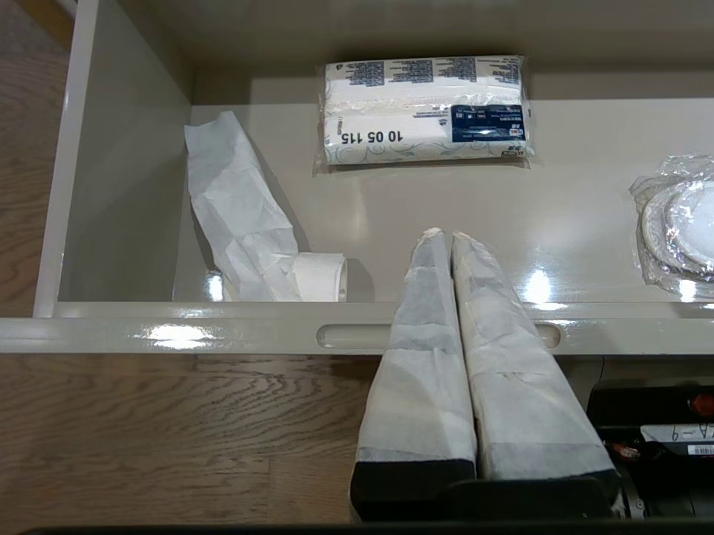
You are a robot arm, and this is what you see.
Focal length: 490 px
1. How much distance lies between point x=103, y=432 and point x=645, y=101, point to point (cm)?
Roughly 95.2 cm in a straight line.
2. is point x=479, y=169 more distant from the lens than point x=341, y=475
Nope
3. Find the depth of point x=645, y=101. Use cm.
Maybe 47.2 cm.
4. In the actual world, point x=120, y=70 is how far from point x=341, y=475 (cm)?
Roughly 67.3 cm in a straight line.
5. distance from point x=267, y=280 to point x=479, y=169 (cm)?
It's about 23.2 cm.
